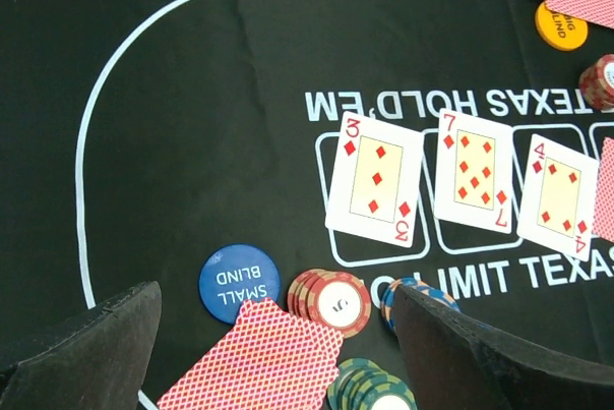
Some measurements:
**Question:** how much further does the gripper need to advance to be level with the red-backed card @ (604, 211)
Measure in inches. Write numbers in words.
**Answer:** Five inches.

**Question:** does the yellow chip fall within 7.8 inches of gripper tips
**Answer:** No.

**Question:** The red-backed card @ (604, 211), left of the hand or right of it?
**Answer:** Right.

